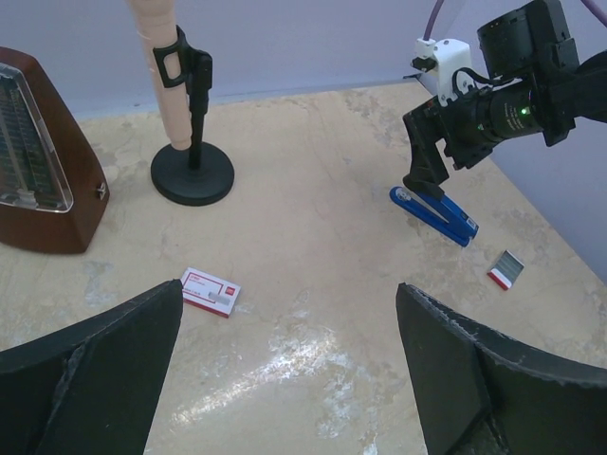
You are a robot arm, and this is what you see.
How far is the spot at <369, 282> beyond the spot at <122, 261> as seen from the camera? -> Approximately 0.08 m.
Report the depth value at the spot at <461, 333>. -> Maybe 0.09 m.
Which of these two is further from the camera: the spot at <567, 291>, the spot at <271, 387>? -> The spot at <567, 291>, it's more distant.
